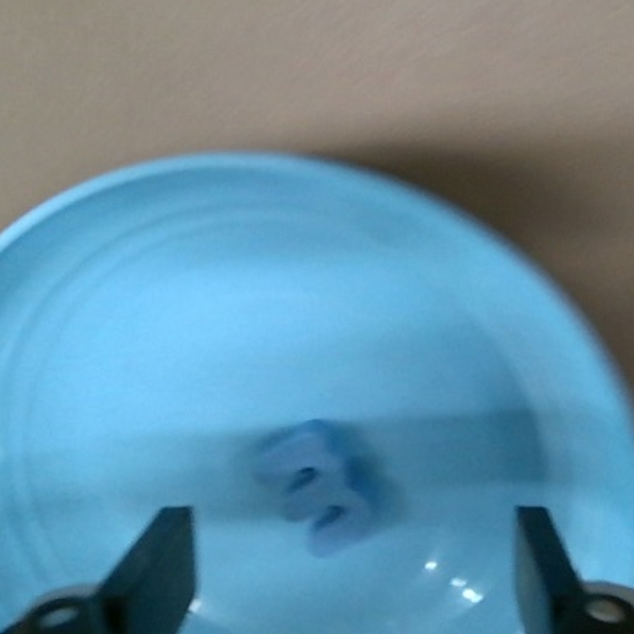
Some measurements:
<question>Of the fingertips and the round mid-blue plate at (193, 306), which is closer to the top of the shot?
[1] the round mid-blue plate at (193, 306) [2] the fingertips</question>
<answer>1</answer>
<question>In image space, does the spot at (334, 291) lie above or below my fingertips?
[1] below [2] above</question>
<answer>2</answer>
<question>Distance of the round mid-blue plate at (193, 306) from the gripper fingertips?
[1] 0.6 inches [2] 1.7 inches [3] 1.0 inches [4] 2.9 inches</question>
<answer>4</answer>
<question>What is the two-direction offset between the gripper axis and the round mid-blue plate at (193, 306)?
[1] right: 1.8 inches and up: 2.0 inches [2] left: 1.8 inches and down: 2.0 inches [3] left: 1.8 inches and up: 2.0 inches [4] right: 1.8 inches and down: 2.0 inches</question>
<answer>3</answer>
